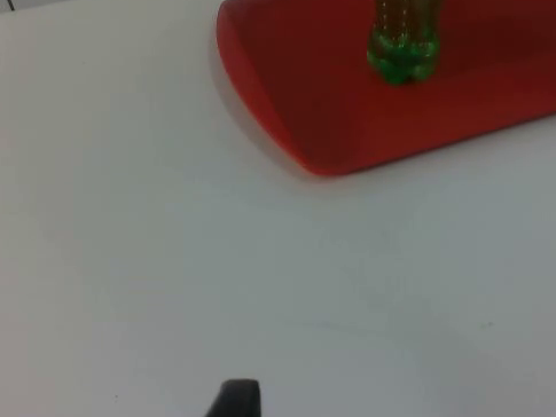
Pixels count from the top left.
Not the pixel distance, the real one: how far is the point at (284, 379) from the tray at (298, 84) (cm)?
About 28.1 centimetres.
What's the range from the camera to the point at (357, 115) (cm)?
58.4 centimetres, roughly.
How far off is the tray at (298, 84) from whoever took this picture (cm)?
Maybe 61.4 centimetres.
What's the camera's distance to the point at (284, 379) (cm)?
About 43.2 centimetres from the camera.
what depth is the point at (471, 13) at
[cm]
Estimated at 67.3 centimetres.
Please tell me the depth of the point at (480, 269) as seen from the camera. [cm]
48.1 centimetres.
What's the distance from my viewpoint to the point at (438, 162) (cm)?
Its depth is about 55.0 centimetres.
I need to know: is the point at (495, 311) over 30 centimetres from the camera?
yes
